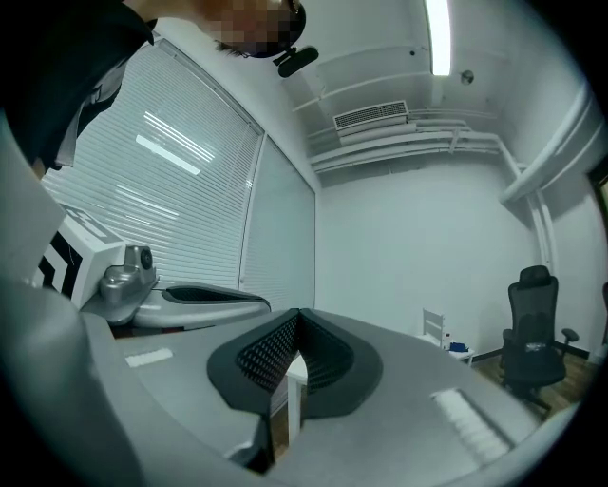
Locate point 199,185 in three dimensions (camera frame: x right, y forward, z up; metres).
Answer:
(-0.437, 0.498, 0.228)

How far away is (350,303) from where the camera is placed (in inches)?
51.89

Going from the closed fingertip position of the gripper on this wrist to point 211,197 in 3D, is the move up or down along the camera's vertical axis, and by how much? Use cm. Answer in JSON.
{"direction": "up", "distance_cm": 23.9}

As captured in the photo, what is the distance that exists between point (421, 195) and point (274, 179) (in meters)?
1.55

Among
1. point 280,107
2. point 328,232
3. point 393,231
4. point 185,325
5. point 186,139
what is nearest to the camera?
point 185,325

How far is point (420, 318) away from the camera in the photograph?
991mm

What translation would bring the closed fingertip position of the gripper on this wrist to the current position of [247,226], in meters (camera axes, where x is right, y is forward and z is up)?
(-0.287, 0.611, 0.120)

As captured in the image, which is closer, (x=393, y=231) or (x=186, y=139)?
(x=186, y=139)

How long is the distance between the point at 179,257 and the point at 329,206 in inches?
66.19

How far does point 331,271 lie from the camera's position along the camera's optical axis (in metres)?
1.52

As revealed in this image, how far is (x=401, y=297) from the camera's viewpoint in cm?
113.0

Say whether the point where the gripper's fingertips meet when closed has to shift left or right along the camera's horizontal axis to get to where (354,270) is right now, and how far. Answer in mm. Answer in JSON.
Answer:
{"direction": "right", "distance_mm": 531}

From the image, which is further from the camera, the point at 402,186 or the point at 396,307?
the point at 402,186

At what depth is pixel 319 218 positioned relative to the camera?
175.3cm

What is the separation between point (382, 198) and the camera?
1.52 metres

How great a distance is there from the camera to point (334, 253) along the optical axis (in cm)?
157.6

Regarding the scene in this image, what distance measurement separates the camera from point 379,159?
4.791 ft

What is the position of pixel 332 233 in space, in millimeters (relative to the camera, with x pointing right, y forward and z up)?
(334, 1678, 74)

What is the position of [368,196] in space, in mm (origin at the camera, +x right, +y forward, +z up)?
(777, 1610, 524)

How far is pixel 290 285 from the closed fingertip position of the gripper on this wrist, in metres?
1.00

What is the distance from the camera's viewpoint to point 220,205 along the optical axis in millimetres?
594

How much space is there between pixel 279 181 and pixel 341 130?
37.08 inches

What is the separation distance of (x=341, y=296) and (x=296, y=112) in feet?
6.92

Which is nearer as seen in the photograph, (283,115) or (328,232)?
(283,115)

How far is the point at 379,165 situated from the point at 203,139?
1924 mm

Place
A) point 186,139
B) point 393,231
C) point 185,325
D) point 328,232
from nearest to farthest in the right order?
point 185,325, point 186,139, point 393,231, point 328,232

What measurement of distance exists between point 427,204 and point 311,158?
56.30 inches
